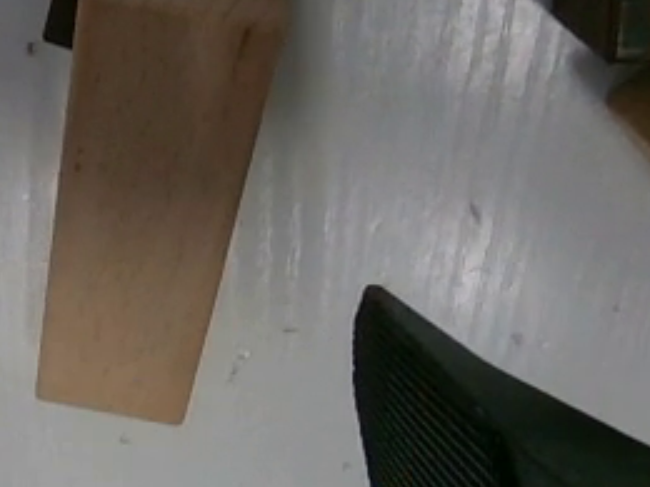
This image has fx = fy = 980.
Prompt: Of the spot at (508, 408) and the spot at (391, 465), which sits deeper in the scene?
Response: the spot at (391, 465)

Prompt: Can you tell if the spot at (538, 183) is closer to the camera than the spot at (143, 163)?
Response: nope

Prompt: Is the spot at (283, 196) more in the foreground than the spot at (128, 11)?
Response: nope

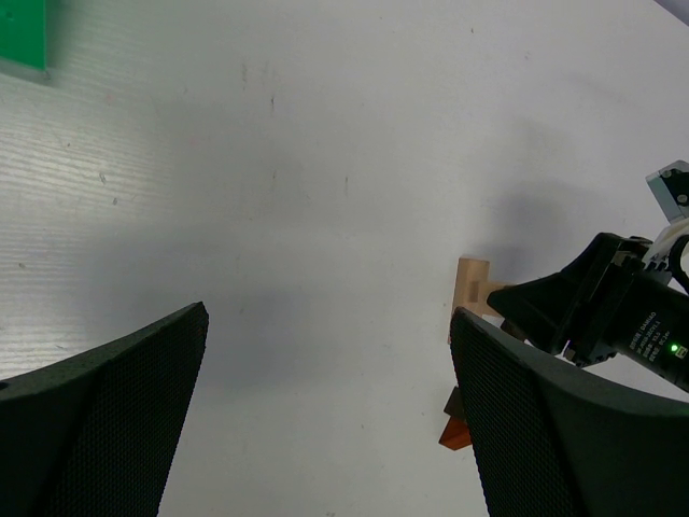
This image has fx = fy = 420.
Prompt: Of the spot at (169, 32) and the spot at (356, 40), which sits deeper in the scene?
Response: the spot at (356, 40)

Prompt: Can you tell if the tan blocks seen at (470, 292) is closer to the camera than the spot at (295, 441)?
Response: nope

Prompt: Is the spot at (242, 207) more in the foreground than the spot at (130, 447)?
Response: nope

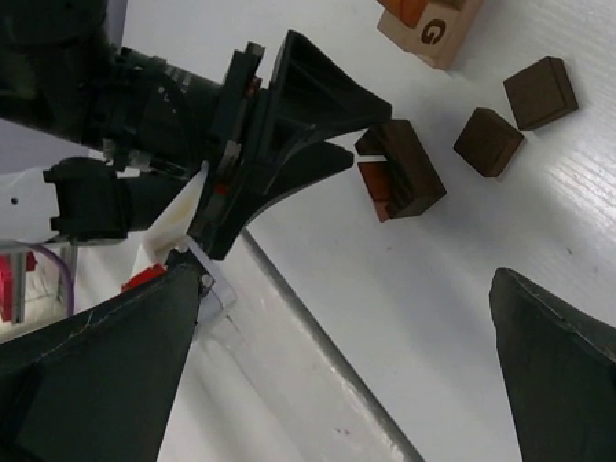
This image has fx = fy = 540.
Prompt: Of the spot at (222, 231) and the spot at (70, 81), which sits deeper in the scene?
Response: the spot at (222, 231)

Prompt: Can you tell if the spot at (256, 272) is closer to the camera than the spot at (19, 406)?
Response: nope

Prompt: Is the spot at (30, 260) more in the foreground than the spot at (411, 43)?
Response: nope

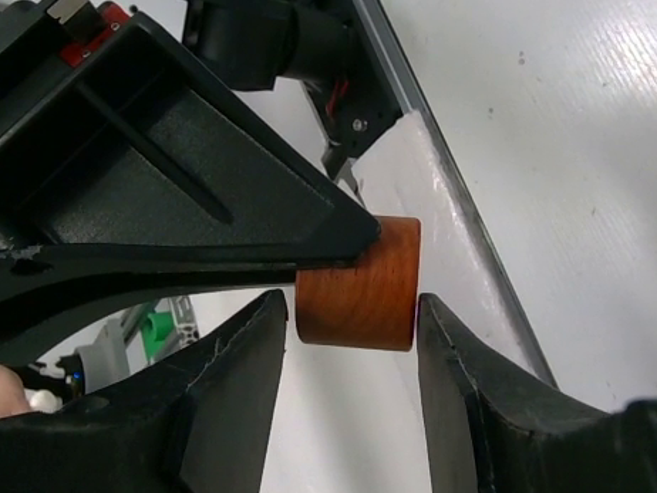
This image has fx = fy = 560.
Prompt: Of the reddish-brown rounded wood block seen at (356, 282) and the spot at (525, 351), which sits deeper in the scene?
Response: the spot at (525, 351)

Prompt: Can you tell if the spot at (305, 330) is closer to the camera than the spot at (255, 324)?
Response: nope

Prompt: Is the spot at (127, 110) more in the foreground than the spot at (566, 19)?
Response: yep

